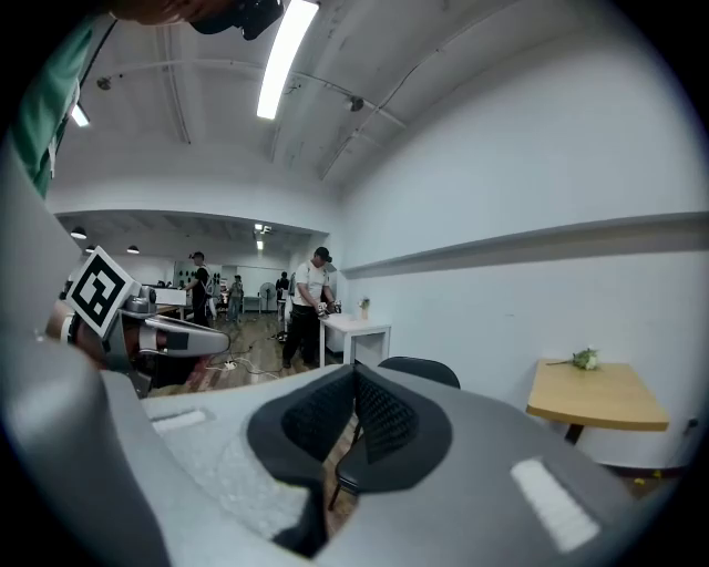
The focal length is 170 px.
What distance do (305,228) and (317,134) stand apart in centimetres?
149.8

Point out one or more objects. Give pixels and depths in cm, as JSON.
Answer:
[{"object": "chair", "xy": [421, 370], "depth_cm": 73.9}]

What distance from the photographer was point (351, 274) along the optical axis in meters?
2.77

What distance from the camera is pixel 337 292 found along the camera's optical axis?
111.23 inches

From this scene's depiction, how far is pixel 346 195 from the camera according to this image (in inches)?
110.81

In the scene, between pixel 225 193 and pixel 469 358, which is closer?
pixel 469 358

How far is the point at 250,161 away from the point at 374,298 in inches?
117.88

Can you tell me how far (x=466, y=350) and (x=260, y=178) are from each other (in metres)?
3.48

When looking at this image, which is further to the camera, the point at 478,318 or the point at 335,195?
the point at 335,195

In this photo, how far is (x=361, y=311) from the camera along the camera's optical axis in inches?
90.22

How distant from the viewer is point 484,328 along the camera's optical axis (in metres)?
1.02

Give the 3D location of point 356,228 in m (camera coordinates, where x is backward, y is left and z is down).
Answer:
(-2.428, 0.012, -0.812)

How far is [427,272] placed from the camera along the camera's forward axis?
151.4 centimetres

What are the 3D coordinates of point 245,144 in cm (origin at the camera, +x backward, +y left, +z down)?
(-196.6, 184.4, -228.8)

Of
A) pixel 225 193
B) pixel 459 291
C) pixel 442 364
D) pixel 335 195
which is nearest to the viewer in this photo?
pixel 442 364

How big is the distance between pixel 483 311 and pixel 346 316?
181.3cm

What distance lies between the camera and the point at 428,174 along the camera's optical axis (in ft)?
4.38

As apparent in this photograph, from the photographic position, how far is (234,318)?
4707 millimetres
